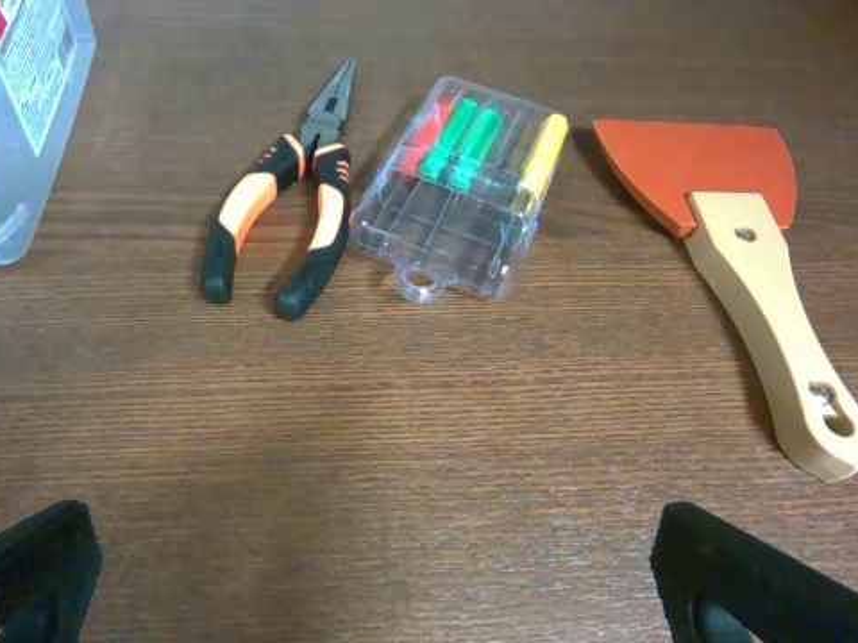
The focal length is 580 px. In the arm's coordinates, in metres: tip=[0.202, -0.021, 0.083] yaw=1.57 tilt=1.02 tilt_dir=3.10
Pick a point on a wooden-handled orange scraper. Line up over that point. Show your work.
Wooden-handled orange scraper: pixel (733, 250)
Spot straight below the gripper: (350, 612)
Error right in the picture ≈ 0.158 m
Error up in the picture ≈ 0.136 m
Picture right, in the arm's axes = (cos(yaw), sin(yaw)) = (cos(1.57), sin(1.57)) = (0.001, 1.000)
Picture up, in the arm's axes = (-sin(yaw), cos(yaw)) = (-1.000, 0.001)
Move = error right · picture right + error up · picture up = 0.158 · (0.001, 1.000) + 0.136 · (-1.000, 0.001) = (-0.136, 0.158) m
New position = tip + move = (0.202, -0.021) + (-0.136, 0.158) = (0.066, 0.137) m
Distance to move = √((-0.136)² + 0.158²) = 0.208 m
Lined up before the move (within 0.02 m)? 0.208 ≥ 0.02, so no
